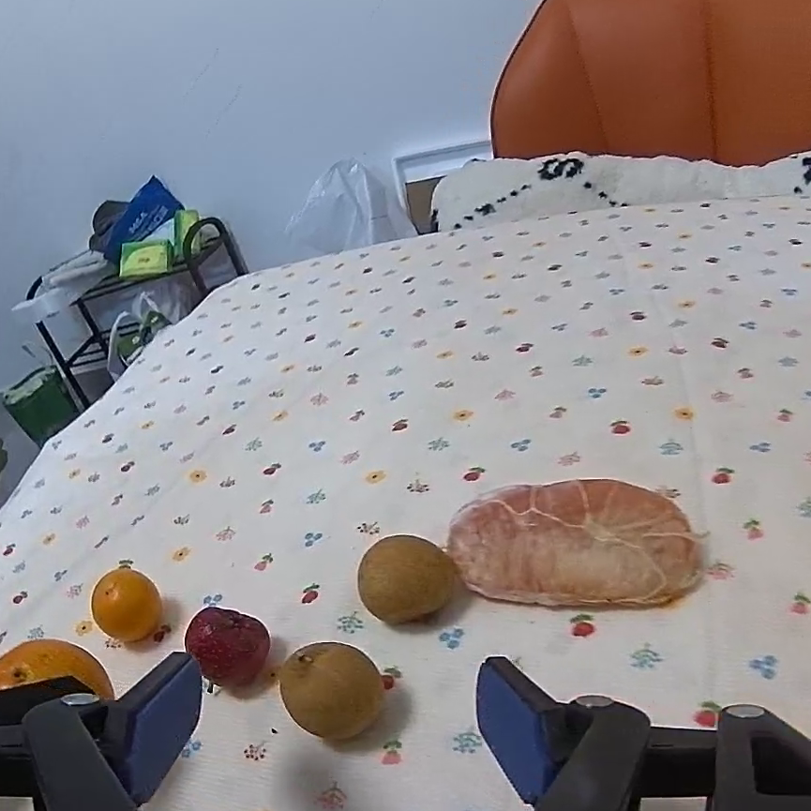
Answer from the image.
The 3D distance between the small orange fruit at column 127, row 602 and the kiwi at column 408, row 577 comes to 0.098 m.
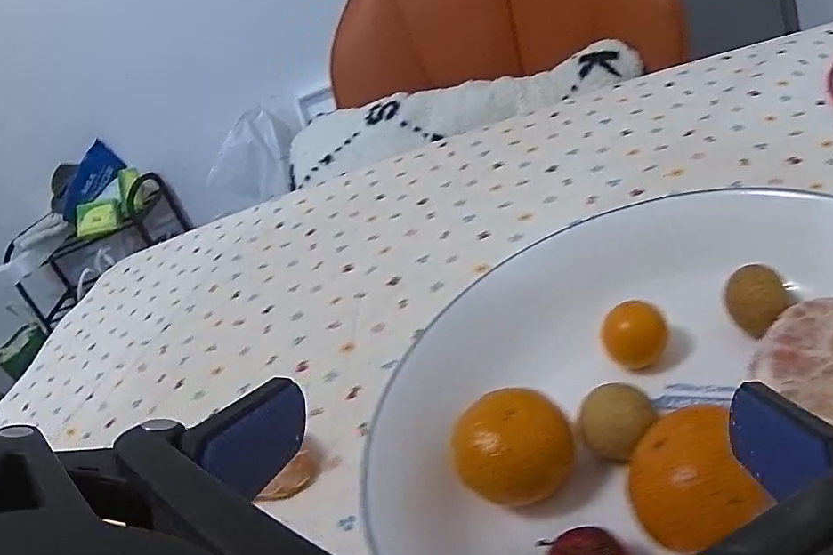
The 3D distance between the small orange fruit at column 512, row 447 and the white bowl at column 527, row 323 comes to 0.072 m.
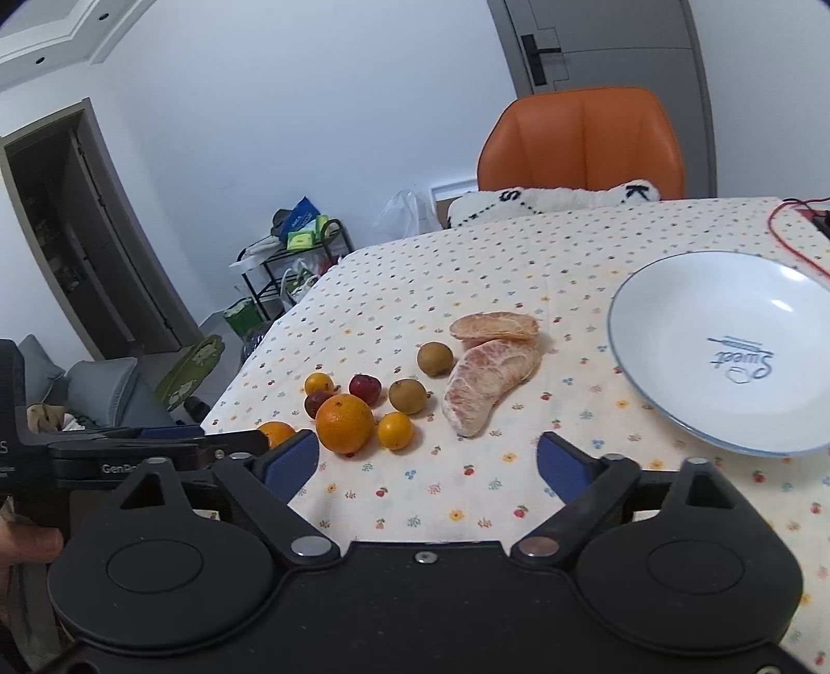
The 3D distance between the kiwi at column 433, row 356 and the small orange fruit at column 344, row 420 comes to 0.085 m.
